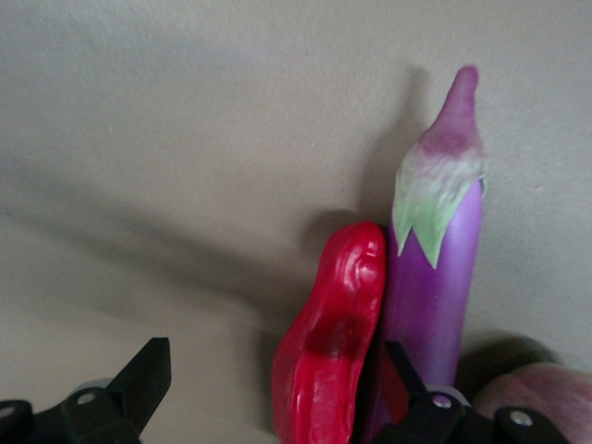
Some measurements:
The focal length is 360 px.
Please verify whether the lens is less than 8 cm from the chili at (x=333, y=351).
Nope
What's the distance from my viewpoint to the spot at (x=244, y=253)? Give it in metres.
Roughly 0.170 m from the viewpoint.
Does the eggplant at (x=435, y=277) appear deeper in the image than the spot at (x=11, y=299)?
Nope
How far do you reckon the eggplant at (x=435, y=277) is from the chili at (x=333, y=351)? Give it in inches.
About 2.1 in, straight-line.
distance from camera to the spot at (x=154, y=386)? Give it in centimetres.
Roughly 13.5 cm from the viewpoint.
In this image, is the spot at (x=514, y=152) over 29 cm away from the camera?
Nope
